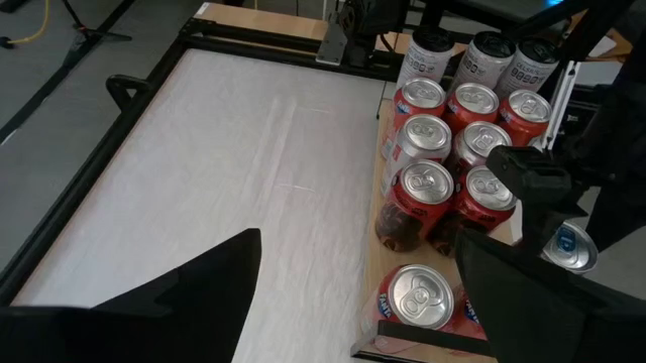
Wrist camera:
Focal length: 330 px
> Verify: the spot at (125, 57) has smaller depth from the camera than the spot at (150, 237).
no
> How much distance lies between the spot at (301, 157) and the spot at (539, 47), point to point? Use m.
0.370 m
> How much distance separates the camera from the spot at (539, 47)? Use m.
0.418 m
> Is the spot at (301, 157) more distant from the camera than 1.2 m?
no
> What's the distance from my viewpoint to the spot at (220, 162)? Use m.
0.539 m
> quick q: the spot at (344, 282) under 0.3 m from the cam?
no
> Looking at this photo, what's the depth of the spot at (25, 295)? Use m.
0.411 m
